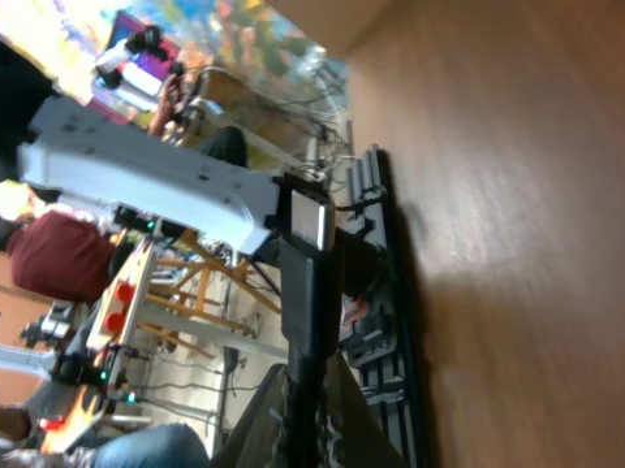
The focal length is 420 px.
Prompt: what depth is the spot at (169, 354) at
[centimetres] A rough figure will do. Answer in a sentence.
Response: The distance from the camera to the spot at (169, 354) comes out to 296 cm.

Prompt: Estimate the distance from the camera to the spot at (249, 109). [centimetres] A rough figure will do. Answer in a sentence.
Response: In camera coordinates, the spot at (249, 109) has a depth of 232 cm.

Prompt: How much more distant from the viewpoint is the spot at (89, 42) than the spot at (300, 393) (centimetres)? A rough figure will do. Answer in a sentence.
Response: Seen from the camera, the spot at (89, 42) lies further off than the spot at (300, 393) by about 211 cm.

Prompt: Camera-wise, the spot at (436, 46) or the spot at (442, 397), which is closer? Answer in a sentence.
Response: Of the spot at (436, 46) and the spot at (442, 397), the one in front from the camera's view is the spot at (442, 397).

Prompt: If you stretched a string from the spot at (169, 354) straight to the spot at (158, 363), how long would it be (centimetres)? A rough figure will do. Answer in a sentence.
Response: The estimated distance from the spot at (158, 363) to the spot at (169, 354) is 15 cm.

Prompt: What distance is the spot at (158, 363) from the camera at (centimetres)? A rough figure will do. Answer in a sentence.
Response: Relative to the camera, the spot at (158, 363) sits at a depth of 302 cm.

Prompt: Checking: how far is the spot at (300, 393) from the spot at (249, 109) (centimetres)? A rough figure will do. Answer in a sentence.
Response: Taking depth into account, the spot at (300, 393) and the spot at (249, 109) are 238 cm apart.

